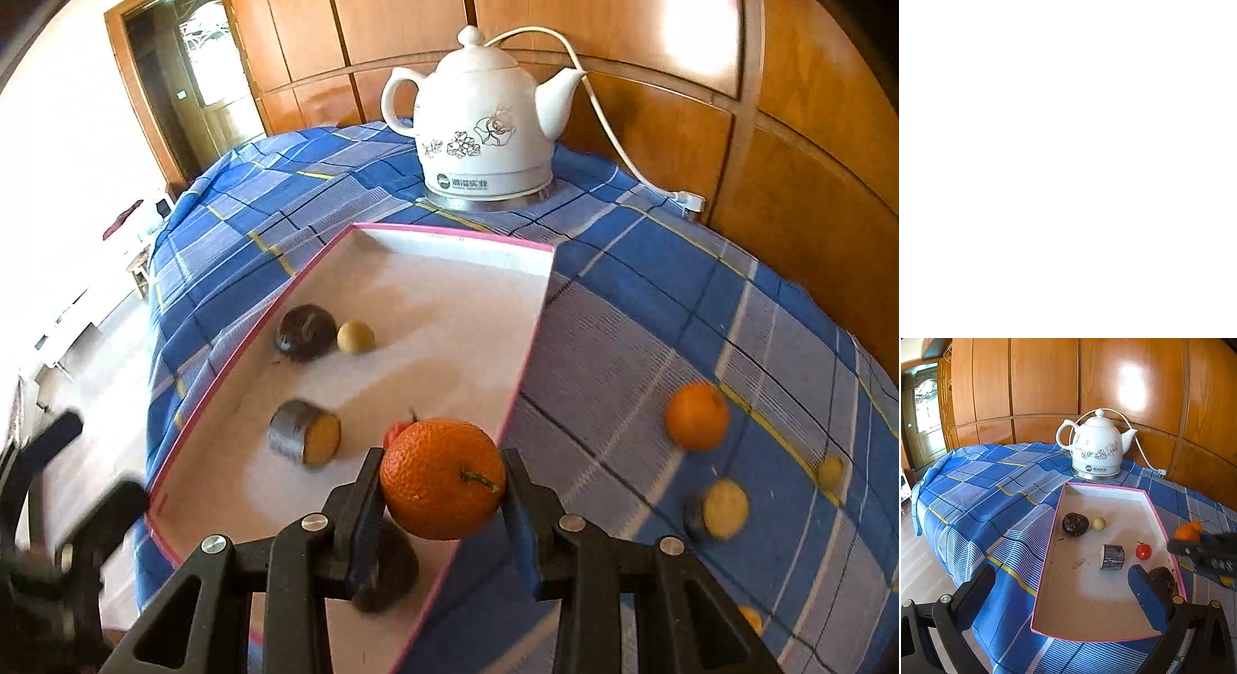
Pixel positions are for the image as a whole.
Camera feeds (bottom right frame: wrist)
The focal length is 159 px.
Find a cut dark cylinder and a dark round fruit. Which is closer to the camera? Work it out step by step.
Cut dark cylinder: at (1112, 557), depth ~ 19.1 cm
Dark round fruit: at (1075, 524), depth ~ 25.2 cm
Comparison: 19.1 < 25.2
Closer: cut dark cylinder
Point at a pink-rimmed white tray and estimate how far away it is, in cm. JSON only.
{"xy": [1124, 514], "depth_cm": 30.6}
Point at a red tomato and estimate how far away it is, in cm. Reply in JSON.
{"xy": [1143, 551], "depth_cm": 21.0}
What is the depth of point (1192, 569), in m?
0.20
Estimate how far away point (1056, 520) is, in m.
0.26
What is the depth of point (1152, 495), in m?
0.37
